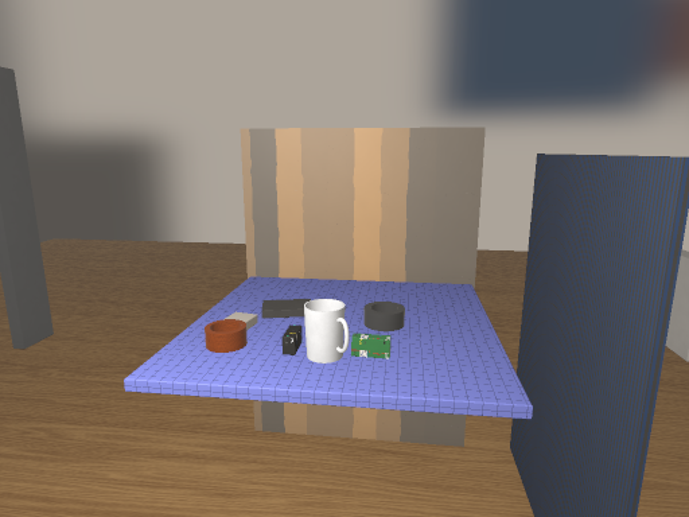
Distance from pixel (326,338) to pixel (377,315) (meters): 0.237
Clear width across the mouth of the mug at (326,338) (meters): 0.088
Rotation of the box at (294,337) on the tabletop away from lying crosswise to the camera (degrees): 83
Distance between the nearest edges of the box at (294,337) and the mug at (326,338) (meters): 0.025
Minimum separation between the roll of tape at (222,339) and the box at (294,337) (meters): 0.103
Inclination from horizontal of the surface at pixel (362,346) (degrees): 90
